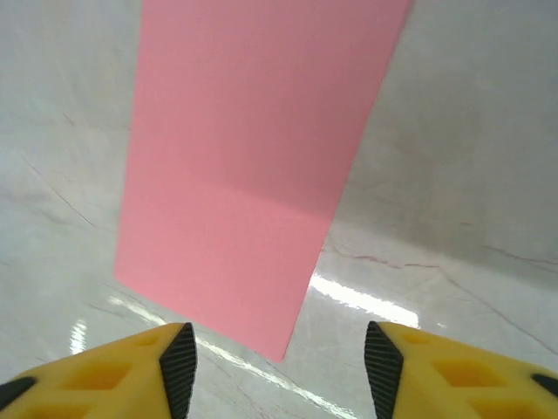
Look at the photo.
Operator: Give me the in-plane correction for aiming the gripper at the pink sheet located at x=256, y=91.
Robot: Left: 8 mm; up: 56 mm
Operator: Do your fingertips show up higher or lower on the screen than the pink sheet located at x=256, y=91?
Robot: Lower
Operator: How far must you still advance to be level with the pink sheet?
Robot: 64 mm
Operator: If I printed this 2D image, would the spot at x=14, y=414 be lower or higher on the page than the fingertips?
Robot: Lower
